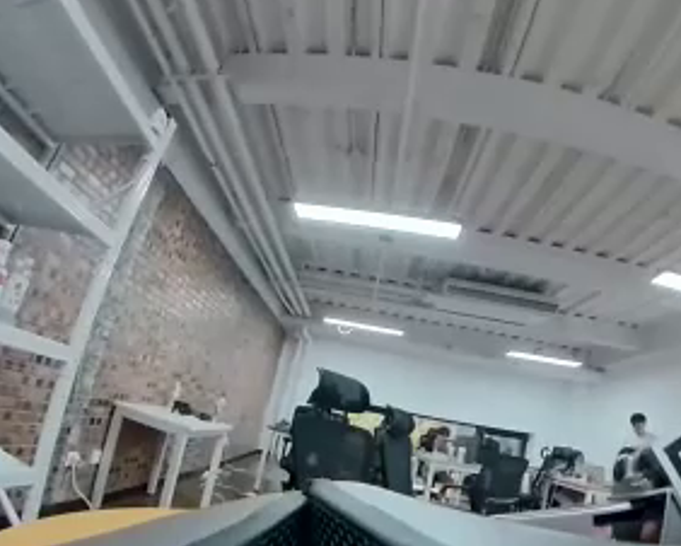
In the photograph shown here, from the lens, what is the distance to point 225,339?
3.65m

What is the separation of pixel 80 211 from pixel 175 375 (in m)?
2.14

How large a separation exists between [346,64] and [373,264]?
282.2cm

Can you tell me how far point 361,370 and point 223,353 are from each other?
2047mm

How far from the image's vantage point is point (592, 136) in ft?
5.90

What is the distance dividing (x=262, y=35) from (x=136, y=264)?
5.293 feet

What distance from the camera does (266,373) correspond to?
5.30m

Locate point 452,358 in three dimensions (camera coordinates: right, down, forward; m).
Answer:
(1.585, 1.176, 4.925)

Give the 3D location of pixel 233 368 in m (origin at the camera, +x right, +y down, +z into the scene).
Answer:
(-1.234, 1.093, 3.966)

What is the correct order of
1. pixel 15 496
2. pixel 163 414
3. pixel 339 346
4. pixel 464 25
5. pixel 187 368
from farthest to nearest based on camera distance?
pixel 339 346 > pixel 187 368 > pixel 163 414 > pixel 464 25 > pixel 15 496

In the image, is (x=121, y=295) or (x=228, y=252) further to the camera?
(x=228, y=252)

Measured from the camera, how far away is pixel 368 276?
4.89 m

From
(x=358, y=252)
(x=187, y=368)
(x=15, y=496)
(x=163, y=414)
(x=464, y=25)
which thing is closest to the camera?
(x=15, y=496)

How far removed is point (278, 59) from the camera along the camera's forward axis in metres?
2.00

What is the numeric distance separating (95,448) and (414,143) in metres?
2.99

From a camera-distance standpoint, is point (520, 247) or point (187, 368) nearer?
point (187, 368)

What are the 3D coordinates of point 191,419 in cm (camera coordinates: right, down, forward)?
(-109.0, 107.0, 240.4)

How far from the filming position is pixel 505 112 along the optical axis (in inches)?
73.15

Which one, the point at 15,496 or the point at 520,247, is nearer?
the point at 15,496

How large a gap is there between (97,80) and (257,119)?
1.74m

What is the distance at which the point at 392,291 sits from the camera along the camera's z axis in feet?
15.67

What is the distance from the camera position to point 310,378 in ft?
16.03

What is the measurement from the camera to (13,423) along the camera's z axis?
1.22 meters
